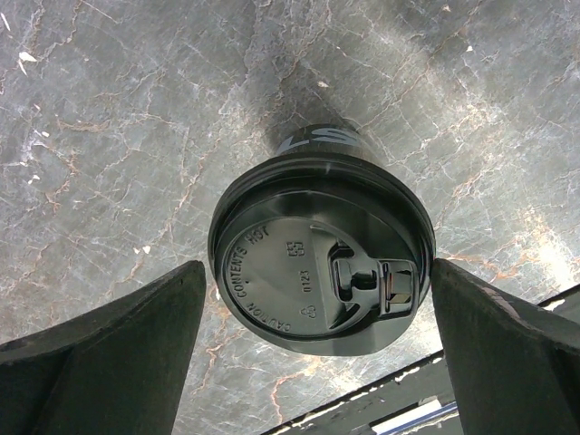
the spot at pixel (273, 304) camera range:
156 mm
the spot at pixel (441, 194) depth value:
241 mm
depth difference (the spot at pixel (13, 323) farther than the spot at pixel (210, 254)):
165 mm
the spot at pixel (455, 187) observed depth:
238 mm
